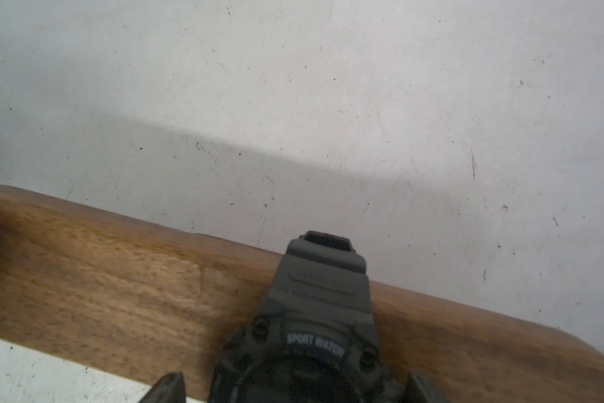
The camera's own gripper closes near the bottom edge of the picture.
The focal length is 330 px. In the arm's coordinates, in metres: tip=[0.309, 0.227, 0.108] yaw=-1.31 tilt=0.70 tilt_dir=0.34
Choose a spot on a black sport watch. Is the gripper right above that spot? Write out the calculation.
Black sport watch: pixel (305, 395)
Spot straight below the gripper: (296, 392)
Offset right in the picture ≈ 0.003 m
Offset up in the picture ≈ 0.001 m
Picture right, in the arm's axes = (cos(yaw), sin(yaw)) = (cos(-1.31), sin(-1.31)) = (0.258, -0.966)
Picture up, in the arm's axes = (-sin(yaw), cos(yaw)) = (0.966, 0.258)
Move = offset right × picture right + offset up × picture up = 0.003 × (0.258, -0.966) + 0.001 × (0.966, 0.258) = (0.002, -0.003) m
Goal = tip + move = (0.309, 0.227) + (0.002, -0.003) = (0.311, 0.224) m
Distance to move = √(0.002² + (-0.003)²) = 0.004 m
Lined up (within 0.02 m)? 0.004 < 0.02, so yes
